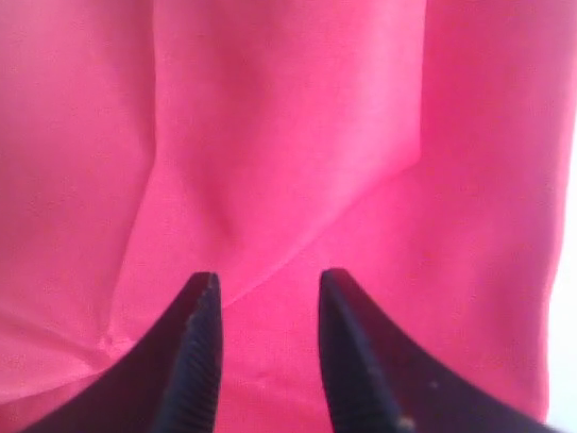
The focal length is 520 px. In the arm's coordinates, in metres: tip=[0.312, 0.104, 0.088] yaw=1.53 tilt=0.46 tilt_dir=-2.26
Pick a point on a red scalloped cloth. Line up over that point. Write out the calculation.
Red scalloped cloth: pixel (421, 138)
Where the gripper would land: (351, 230)
Offset right in the image: about 0.025 m
Offset up in the image: about 0.037 m
Image right, in the arm's axes = (cos(yaw), sin(yaw)) = (cos(1.53), sin(1.53)) = (0.041, 0.999)
Image up, in the arm's axes = (-sin(yaw), cos(yaw)) = (-0.999, 0.041)
Move = offset right * image right + offset up * image up = 0.025 * (0.041, 0.999) + 0.037 * (-0.999, 0.041) = (-0.036, 0.026) m
New position = tip + move = (0.312, 0.104) + (-0.036, 0.026) = (0.276, 0.130) m
Length of the move = sqrt((-0.036)^2 + 0.026^2) = 0.044 m
Lined up to begin with (within 0.02 m)? 0.044 >= 0.02, so no
